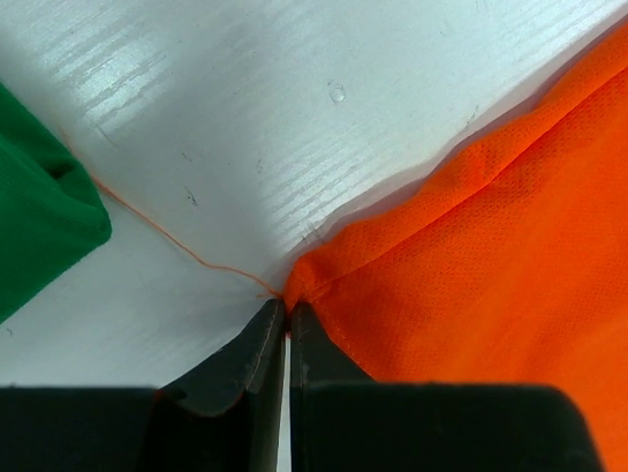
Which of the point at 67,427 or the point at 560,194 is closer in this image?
the point at 67,427

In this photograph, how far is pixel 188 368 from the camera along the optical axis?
0.149 meters

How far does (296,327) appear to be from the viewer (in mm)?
115

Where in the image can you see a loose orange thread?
[160, 230]

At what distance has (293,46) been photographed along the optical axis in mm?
121

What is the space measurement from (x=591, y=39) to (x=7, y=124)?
0.530ft

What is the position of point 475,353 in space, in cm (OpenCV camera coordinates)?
(6.4, 4.7, 17.7)

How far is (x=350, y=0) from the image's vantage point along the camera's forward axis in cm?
12.0

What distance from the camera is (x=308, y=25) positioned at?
12.0cm

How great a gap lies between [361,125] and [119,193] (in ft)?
0.233

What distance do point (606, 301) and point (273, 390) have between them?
0.164 metres

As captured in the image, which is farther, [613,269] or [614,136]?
[613,269]

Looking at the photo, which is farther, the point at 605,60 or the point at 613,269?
the point at 613,269

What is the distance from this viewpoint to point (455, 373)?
176mm

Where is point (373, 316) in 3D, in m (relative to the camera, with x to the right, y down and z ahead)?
(0.021, 0.028, 0.156)

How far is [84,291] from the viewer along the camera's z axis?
132 millimetres

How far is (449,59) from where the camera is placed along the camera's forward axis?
13.1 cm

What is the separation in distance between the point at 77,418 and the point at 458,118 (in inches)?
5.19
